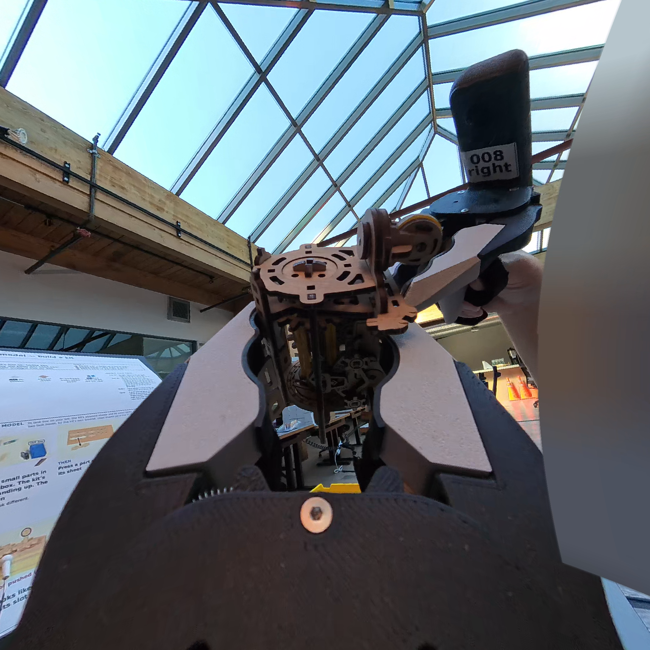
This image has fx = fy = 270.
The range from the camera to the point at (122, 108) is 2.98 metres.
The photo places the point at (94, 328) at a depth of 3.63 metres.
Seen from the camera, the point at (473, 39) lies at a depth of 4.07 metres.
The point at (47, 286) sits 3.31 metres from the camera.
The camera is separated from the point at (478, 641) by 0.04 metres.
